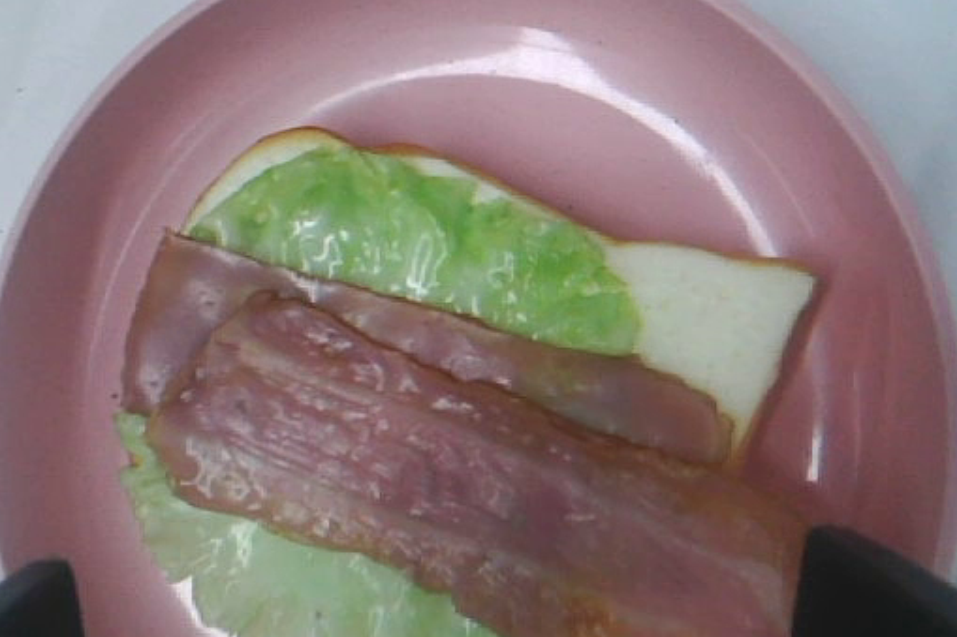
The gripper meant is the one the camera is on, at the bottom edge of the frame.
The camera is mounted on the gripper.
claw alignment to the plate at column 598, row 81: 42 millimeters right and 57 millimeters up
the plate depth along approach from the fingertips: 118 millimeters
